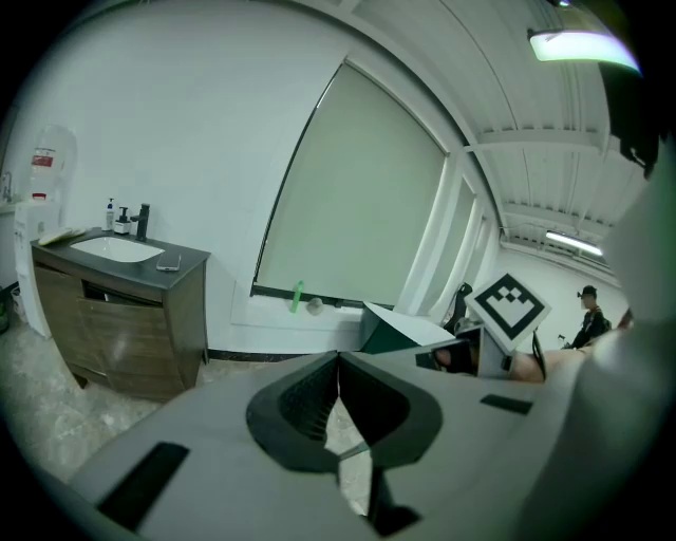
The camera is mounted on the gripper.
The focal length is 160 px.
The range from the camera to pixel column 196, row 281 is 60.7 cm.
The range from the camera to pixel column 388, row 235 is 145.2 cm.
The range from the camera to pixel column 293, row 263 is 115.1 cm.
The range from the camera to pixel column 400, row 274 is 170.1 cm.
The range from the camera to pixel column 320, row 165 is 100.4 cm.
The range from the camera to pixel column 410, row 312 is 174.3 cm.
